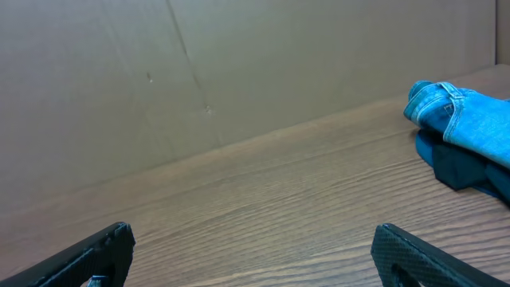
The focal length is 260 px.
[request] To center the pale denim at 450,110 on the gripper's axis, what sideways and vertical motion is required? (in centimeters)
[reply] 24.9 cm to the right, 2.7 cm down
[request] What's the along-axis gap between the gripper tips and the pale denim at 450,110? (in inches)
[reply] roughly 9.5 in
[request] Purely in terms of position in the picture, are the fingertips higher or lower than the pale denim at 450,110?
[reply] lower
